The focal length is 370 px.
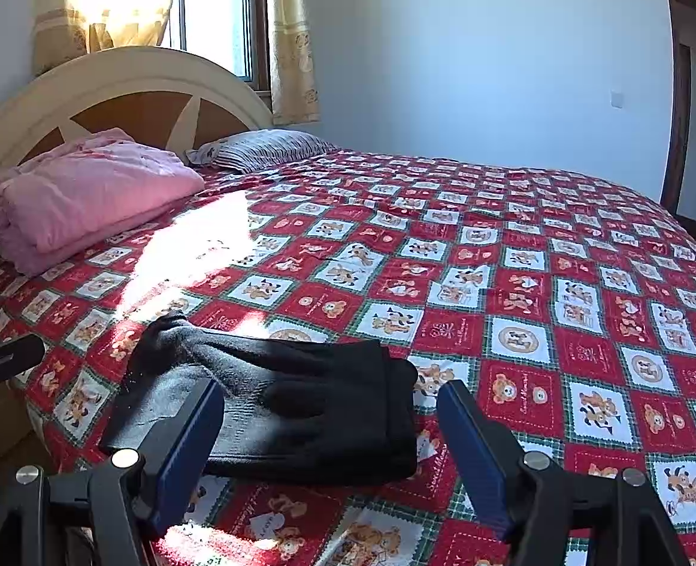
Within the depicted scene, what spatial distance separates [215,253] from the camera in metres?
0.65

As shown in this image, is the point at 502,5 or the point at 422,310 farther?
the point at 502,5

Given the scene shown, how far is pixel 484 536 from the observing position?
218 mm

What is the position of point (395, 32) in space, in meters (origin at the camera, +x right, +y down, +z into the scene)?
(0.332, -1.647, 2.004)

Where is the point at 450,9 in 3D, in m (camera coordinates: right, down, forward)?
(0.677, -1.733, 1.807)

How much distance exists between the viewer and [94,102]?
2.991 ft

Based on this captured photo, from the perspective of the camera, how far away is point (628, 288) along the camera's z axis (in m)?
0.52

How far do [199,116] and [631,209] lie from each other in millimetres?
1702

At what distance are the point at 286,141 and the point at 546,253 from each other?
1192mm

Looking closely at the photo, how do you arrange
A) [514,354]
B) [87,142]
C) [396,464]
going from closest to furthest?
1. [396,464]
2. [514,354]
3. [87,142]

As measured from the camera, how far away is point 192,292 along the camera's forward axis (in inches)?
20.57

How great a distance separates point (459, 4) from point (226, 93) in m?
1.58

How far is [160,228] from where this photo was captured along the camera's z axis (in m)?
0.78

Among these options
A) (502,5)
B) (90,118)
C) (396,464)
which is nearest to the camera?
(396,464)

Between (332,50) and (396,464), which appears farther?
(332,50)

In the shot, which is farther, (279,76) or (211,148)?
(279,76)

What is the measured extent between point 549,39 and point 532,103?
0.47 m

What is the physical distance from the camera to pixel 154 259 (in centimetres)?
62.9

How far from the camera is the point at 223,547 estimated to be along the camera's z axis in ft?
0.73

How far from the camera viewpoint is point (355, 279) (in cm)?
56.6

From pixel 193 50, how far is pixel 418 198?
1.39 meters

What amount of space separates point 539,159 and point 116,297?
2.40 metres

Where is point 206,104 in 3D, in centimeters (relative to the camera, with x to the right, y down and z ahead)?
(-61.1, -78.9, 140.0)
